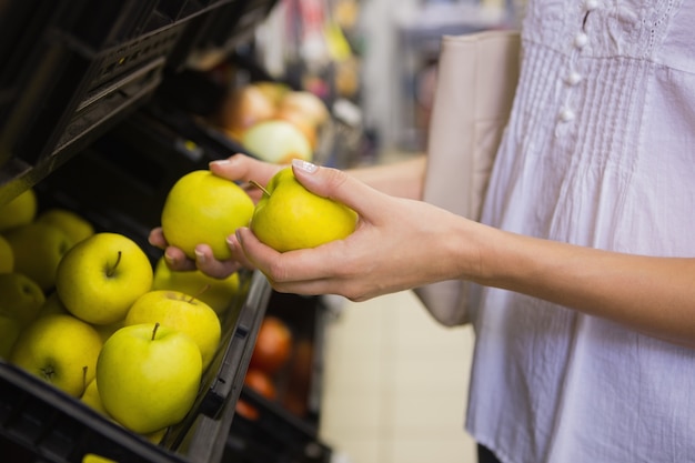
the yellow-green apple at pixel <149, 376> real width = 76 mm
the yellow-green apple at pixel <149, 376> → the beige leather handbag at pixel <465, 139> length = 405 mm
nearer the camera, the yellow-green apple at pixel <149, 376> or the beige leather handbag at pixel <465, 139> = the yellow-green apple
